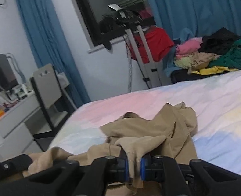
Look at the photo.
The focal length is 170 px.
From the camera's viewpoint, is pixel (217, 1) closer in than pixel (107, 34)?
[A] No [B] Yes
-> B
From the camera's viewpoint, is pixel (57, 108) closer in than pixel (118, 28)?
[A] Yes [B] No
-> B
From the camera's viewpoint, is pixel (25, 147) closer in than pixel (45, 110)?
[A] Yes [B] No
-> A
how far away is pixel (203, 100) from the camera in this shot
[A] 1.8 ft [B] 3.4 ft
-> A
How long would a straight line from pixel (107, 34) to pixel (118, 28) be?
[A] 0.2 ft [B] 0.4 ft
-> B
